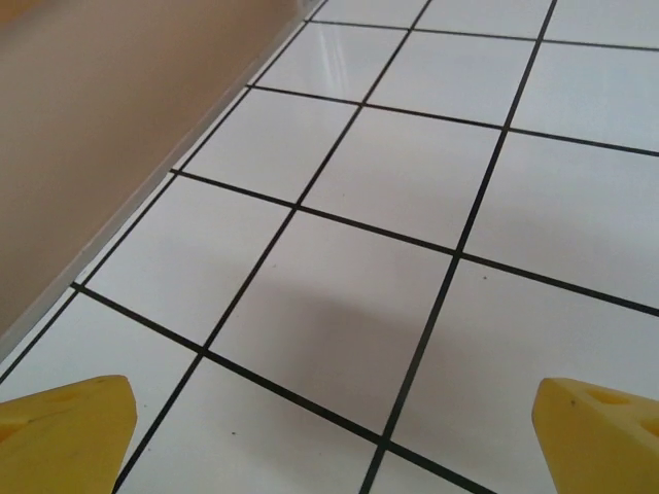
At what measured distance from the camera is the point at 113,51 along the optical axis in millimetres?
288

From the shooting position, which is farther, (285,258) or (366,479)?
(285,258)

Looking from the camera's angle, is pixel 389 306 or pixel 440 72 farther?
pixel 440 72

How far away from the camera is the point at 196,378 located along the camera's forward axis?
201 mm

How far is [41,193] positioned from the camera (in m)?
0.27

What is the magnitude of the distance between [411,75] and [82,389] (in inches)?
11.70

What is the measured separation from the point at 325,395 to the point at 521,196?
0.15 meters

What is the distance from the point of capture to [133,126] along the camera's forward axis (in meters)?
0.31

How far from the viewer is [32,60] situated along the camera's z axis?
0.25 metres

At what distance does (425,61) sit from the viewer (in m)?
0.31

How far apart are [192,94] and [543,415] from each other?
35.2 cm

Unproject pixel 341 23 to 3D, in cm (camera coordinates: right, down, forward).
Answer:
(1.3, -20.6, 36.7)

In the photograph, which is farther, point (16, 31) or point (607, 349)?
point (16, 31)

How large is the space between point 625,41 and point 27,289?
450mm

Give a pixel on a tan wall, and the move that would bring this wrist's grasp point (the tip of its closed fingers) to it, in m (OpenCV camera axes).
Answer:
(114, 124), offset (-0.159, -0.127, 0.206)

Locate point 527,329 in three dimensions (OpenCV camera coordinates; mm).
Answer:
(92, 37, 185)

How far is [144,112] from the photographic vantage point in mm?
317

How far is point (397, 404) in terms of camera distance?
177 millimetres
